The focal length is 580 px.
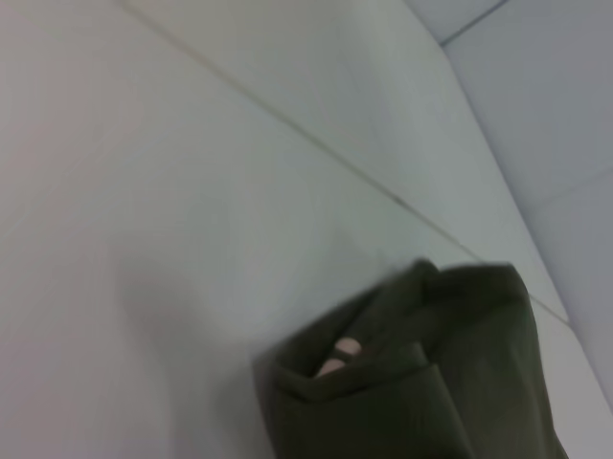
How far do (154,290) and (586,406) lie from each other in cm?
58.6

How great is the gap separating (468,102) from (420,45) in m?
0.166

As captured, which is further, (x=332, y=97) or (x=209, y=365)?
(x=332, y=97)

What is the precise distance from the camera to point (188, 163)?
25.0 cm

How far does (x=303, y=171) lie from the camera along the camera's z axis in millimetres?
340

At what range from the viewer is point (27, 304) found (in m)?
0.157

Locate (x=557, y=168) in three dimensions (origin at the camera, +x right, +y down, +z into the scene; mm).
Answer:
(383, -96, 874)

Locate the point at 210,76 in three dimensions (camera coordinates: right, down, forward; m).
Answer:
(-0.047, -0.083, 0.307)

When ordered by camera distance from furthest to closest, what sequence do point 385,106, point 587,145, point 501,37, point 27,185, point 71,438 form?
point 501,37 > point 587,145 > point 385,106 > point 27,185 > point 71,438

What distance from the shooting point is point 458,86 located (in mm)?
994

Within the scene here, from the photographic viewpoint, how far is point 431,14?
100.9cm

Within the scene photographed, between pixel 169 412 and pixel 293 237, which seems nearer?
pixel 169 412

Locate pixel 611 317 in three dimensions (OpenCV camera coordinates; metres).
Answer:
(0.409, 0.111, 0.774)

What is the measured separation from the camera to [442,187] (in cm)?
58.5

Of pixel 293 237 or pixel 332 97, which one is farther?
pixel 332 97

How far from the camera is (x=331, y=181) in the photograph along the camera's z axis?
36.8 centimetres

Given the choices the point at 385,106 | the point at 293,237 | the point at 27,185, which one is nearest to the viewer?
the point at 27,185

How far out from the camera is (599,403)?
0.696 m

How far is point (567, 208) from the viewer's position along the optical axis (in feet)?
2.784

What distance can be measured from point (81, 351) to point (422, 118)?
560mm

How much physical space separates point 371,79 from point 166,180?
1.228 feet

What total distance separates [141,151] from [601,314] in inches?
28.96
